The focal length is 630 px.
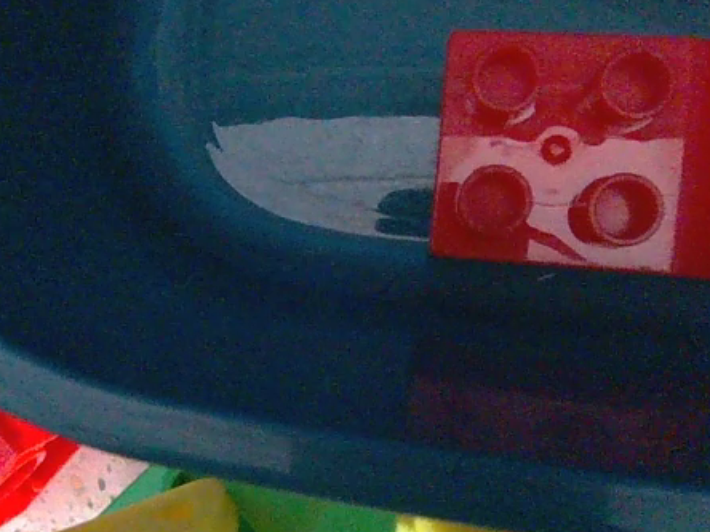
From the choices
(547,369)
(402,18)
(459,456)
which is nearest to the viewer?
(459,456)

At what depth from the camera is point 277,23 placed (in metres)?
0.109

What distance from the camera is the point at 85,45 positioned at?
0.326 ft

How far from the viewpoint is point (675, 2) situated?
4.08 inches

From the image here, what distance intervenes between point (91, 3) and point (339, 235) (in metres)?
0.056

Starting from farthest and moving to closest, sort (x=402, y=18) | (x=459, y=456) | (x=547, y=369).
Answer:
(x=402, y=18) > (x=547, y=369) > (x=459, y=456)

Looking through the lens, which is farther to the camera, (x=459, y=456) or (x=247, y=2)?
(x=247, y=2)

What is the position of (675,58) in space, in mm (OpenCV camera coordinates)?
(42, -27, 85)

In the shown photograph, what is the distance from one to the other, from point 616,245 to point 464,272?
0.083 ft

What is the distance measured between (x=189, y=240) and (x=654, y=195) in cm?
6.9

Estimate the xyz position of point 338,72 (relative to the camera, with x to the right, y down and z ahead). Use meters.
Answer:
(-0.003, -0.033, 0.109)

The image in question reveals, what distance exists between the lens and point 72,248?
0.241 feet

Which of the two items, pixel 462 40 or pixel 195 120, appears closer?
pixel 462 40

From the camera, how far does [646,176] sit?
86 millimetres

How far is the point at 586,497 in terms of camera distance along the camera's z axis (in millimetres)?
45

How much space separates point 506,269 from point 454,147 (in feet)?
0.084

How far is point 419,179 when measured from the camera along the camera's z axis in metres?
0.108

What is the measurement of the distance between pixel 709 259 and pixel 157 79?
92mm

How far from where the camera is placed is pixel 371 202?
0.357 feet

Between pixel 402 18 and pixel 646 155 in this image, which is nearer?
pixel 646 155

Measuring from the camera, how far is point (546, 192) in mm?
88

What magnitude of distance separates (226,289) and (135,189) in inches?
1.11

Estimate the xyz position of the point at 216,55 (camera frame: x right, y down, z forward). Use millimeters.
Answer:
(-25, -37, 110)
